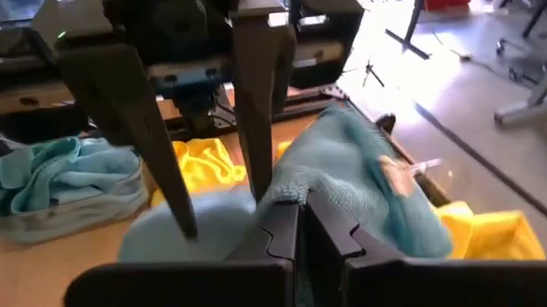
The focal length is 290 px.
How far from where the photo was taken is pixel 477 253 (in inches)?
13.61

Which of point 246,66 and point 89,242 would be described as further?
point 89,242

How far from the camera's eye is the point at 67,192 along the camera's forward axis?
0.417 meters

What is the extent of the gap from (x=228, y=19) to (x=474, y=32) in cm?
423.8

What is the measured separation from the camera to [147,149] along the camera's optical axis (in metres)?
0.109

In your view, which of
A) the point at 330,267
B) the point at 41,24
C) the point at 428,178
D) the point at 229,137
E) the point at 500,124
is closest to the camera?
the point at 330,267

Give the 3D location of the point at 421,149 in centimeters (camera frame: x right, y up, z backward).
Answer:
(100.5, 2.7, -192.2)

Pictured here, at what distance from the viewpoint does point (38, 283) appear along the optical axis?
16.19 inches

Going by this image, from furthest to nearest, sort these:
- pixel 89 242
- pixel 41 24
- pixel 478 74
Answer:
pixel 478 74 > pixel 89 242 > pixel 41 24

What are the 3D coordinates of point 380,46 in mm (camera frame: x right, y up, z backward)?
(1186, 1181, -3132)

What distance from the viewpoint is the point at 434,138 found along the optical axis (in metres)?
2.010

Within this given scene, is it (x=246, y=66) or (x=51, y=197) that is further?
(x=51, y=197)

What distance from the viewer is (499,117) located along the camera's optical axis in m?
2.164

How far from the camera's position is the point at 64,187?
423 millimetres

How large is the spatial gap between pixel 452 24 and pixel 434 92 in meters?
1.740

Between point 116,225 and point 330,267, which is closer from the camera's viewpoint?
point 330,267

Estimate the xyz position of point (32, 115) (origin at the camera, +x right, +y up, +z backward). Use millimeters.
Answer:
(-114, 18, -135)

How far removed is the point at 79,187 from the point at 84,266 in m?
0.120

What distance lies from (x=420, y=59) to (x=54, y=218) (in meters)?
3.278

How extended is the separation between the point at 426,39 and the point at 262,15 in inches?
145.72

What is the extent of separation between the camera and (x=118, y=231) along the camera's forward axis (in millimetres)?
475

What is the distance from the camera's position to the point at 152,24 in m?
0.125
